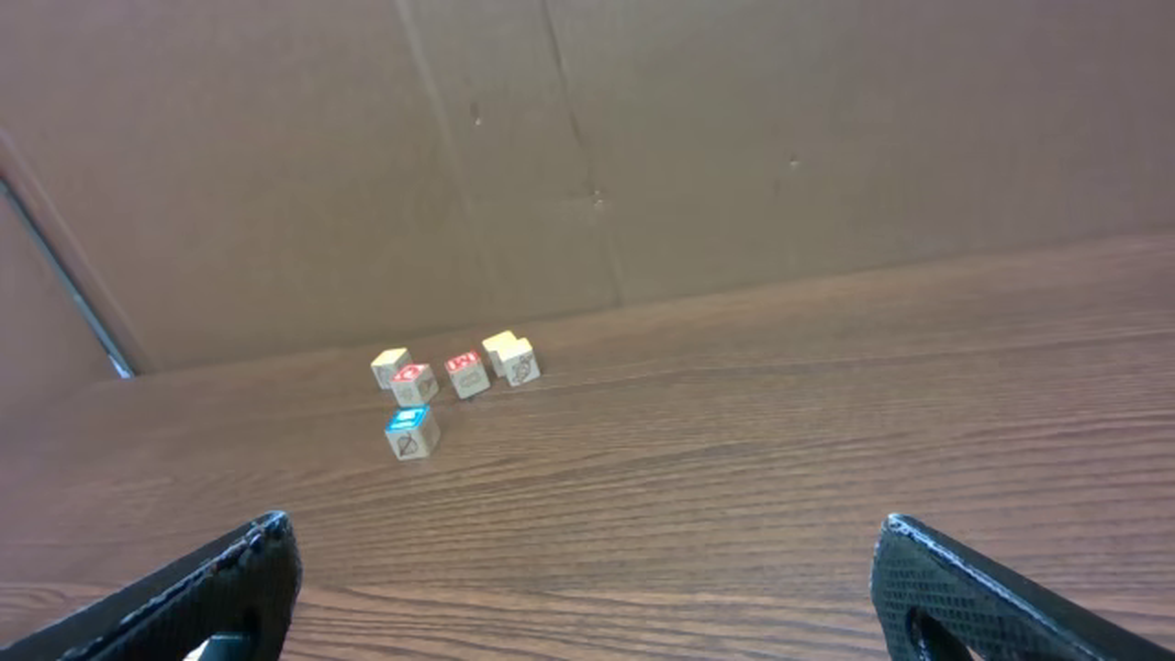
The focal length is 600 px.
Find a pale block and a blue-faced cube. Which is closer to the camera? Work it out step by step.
Pale block: at (463, 366), depth ≈ 54.7 cm
Blue-faced cube: at (414, 430), depth ≈ 47.3 cm
Depths: 47.3 < 54.7
Closer to the camera: blue-faced cube
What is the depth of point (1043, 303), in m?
0.45
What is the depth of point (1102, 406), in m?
0.34
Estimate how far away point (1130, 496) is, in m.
0.29
